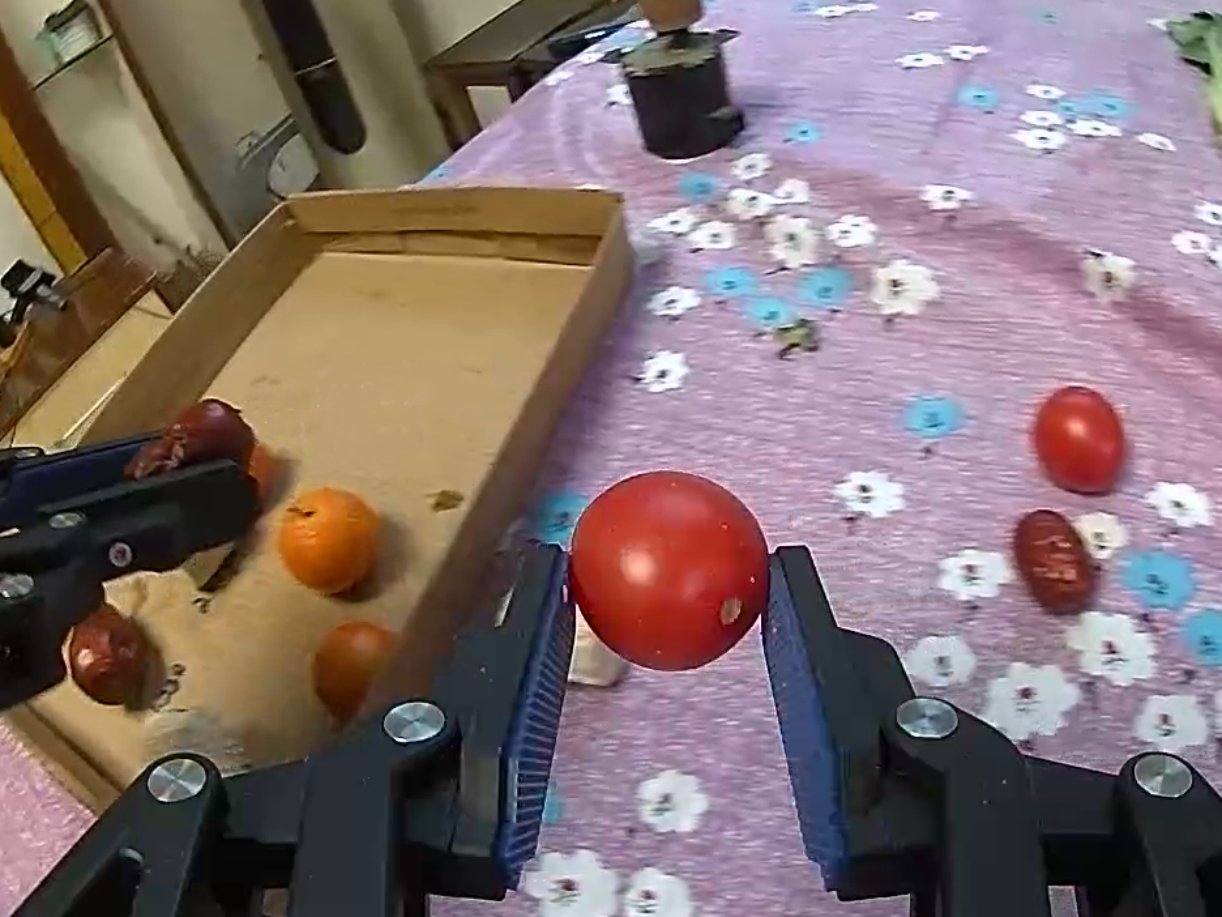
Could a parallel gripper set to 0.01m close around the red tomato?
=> nope
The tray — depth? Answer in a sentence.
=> The camera sees the tray at a depth of 0.308m.
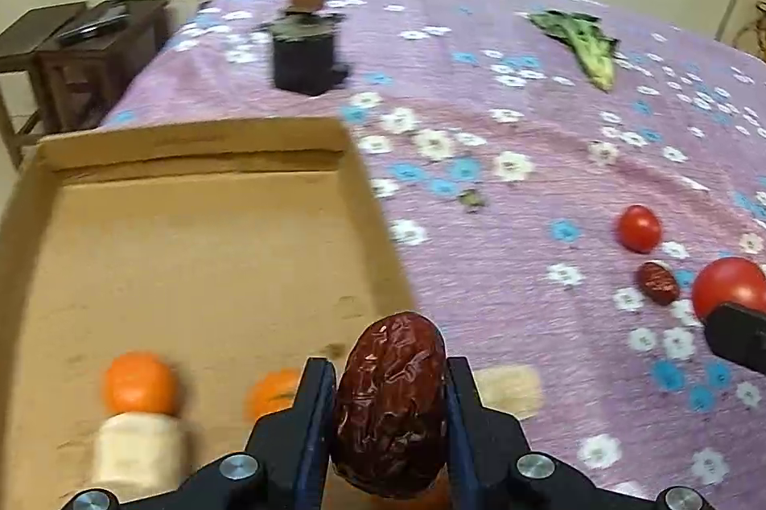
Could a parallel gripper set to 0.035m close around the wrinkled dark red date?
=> yep
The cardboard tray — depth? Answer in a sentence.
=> The camera sees the cardboard tray at a depth of 0.210m.
